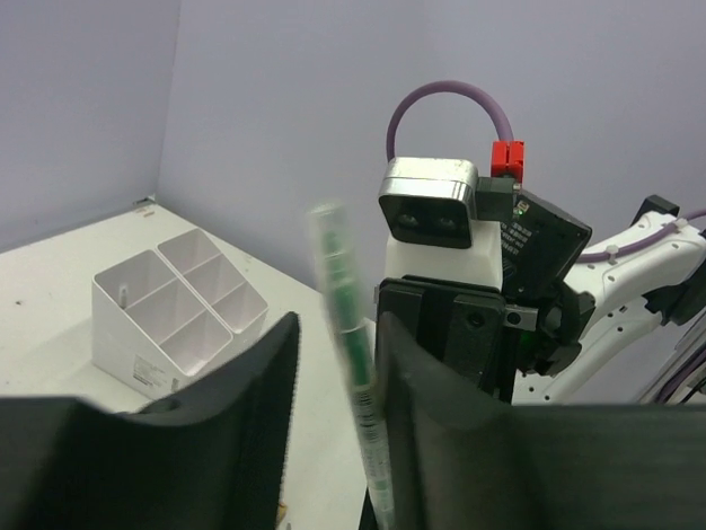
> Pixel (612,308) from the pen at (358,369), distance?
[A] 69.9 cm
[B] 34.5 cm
[B] 34.5 cm
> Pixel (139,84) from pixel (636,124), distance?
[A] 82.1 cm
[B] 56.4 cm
[A] 82.1 cm
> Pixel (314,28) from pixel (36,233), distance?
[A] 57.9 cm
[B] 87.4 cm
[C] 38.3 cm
[A] 57.9 cm
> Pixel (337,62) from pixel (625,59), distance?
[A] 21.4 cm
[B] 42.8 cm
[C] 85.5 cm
[B] 42.8 cm
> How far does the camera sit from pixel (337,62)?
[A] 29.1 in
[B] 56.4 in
[A] 29.1 in
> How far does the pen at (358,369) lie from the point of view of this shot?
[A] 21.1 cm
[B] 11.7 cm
[B] 11.7 cm
